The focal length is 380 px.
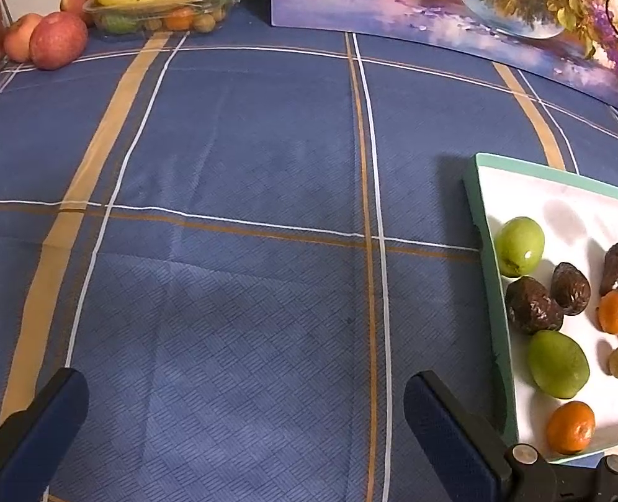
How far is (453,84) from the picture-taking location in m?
0.366

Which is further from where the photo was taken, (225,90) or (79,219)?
(225,90)

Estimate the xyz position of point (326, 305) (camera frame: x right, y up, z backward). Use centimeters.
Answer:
(1.1, -3.3, -23.2)

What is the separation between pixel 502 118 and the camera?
0.344m

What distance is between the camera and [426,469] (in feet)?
0.616

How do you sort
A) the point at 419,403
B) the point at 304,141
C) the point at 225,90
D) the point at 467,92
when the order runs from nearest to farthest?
the point at 419,403
the point at 304,141
the point at 225,90
the point at 467,92

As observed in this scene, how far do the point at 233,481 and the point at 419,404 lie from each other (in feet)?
0.426

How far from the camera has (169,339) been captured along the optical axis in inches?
8.28

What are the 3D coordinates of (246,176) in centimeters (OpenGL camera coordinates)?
(-4.6, 5.5, -27.5)

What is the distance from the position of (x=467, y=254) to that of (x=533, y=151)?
0.161 m

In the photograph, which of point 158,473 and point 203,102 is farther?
point 203,102

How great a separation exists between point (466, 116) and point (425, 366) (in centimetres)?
24.7

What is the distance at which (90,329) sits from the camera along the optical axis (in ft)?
0.674

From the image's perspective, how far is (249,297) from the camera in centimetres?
22.9

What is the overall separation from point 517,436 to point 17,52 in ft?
2.015

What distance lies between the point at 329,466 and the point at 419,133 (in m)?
0.269

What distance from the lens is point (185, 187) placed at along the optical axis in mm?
265

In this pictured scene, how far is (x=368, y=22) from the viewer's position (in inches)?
15.43

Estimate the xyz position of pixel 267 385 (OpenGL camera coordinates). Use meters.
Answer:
(-0.022, -0.076, -0.204)

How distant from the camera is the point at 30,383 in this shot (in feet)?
0.593

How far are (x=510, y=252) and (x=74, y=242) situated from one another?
11.85 inches

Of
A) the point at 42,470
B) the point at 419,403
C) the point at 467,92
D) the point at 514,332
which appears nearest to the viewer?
the point at 42,470

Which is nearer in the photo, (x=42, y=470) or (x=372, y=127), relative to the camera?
(x=42, y=470)
